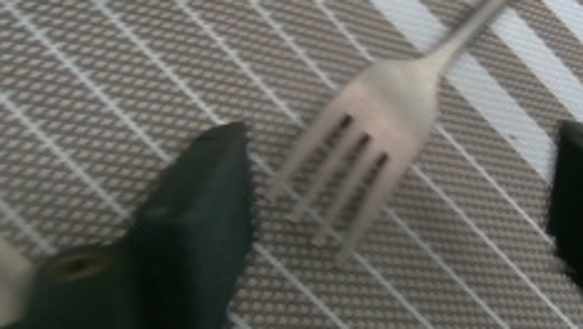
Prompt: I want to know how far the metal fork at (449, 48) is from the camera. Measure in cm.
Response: 13.3 cm.

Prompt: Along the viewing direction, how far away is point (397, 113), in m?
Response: I'd say 0.125 m.

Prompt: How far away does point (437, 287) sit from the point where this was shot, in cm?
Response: It's 11.9 cm away.

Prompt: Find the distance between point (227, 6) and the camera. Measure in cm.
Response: I'd say 11.9 cm.

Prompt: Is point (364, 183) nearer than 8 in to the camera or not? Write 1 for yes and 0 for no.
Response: 1

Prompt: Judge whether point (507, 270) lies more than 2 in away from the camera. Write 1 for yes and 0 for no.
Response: 1

